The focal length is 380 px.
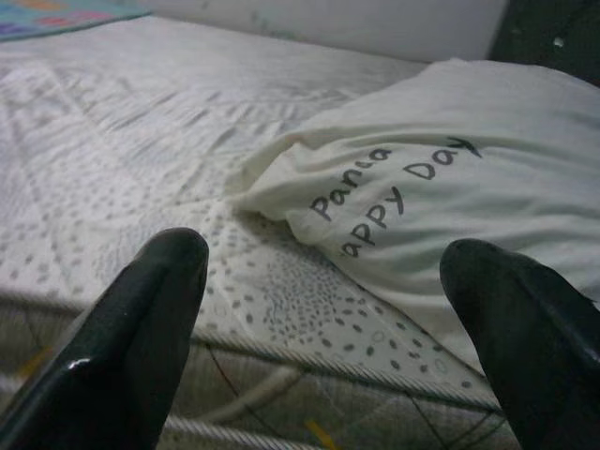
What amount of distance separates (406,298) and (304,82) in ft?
2.479

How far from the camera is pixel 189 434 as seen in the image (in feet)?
0.973

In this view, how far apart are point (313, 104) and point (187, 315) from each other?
771 mm

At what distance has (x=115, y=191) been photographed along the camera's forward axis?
1.384 ft

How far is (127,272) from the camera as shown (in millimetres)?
76

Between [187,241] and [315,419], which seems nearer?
[187,241]

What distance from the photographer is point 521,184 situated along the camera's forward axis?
0.283m

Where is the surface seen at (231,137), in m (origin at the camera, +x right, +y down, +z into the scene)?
(-0.113, -0.136, 0.595)

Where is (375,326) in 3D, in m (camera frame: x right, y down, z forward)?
(0.059, 0.084, 0.317)

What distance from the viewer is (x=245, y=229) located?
0.398m

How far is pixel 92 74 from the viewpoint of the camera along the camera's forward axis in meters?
0.758

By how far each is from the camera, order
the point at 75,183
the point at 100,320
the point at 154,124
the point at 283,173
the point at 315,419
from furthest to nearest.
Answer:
1. the point at 154,124
2. the point at 75,183
3. the point at 283,173
4. the point at 315,419
5. the point at 100,320

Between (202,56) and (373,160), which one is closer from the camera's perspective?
(373,160)

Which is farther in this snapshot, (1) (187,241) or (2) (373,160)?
(2) (373,160)

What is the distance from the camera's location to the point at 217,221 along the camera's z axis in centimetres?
40.4

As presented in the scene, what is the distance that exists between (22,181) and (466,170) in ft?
1.463

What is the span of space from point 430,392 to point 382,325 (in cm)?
6.2

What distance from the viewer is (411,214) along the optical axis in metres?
0.298

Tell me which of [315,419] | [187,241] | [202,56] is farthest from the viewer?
[202,56]

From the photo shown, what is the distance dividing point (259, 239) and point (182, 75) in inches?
23.92

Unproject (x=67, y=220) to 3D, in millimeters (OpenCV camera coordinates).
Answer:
(-229, -4, 369)

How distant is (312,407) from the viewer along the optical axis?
11.01 inches

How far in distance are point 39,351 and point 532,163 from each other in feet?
1.311
